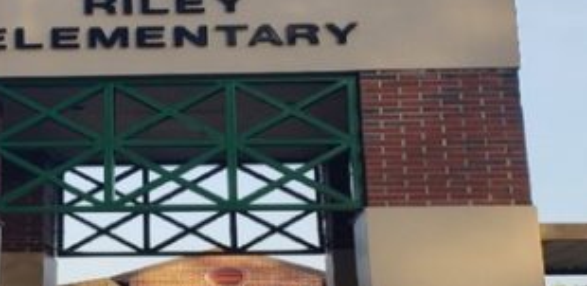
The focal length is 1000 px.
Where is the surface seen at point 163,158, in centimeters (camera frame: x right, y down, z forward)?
(-213, 25, 1646)

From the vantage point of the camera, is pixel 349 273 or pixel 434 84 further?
pixel 349 273

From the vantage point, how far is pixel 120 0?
11.0 m

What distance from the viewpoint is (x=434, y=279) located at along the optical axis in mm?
10511

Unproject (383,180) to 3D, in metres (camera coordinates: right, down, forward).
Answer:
(0.92, 0.39, 10.72)

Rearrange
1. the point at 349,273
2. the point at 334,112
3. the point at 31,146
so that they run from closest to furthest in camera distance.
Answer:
the point at 31,146
the point at 334,112
the point at 349,273

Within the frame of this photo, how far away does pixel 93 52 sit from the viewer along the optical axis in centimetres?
1078

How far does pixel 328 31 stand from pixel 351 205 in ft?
6.27

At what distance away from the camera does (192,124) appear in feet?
35.4

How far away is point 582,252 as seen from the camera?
13373 mm

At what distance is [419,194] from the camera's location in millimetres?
10721

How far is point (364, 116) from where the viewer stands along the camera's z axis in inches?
428

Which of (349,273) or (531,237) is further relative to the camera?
(349,273)

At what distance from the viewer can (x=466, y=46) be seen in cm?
1111

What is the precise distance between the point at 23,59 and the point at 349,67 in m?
3.55

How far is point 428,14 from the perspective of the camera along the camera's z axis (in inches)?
441

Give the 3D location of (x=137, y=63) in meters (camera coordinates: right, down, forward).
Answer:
(-1.70, -0.87, 10.82)

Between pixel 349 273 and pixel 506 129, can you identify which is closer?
pixel 506 129

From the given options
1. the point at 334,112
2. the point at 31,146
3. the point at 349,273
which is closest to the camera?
the point at 31,146

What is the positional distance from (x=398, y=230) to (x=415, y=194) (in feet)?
1.42

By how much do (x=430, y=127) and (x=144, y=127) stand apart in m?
3.03

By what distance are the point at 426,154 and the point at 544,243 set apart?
213cm

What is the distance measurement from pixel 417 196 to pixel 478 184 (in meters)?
0.63
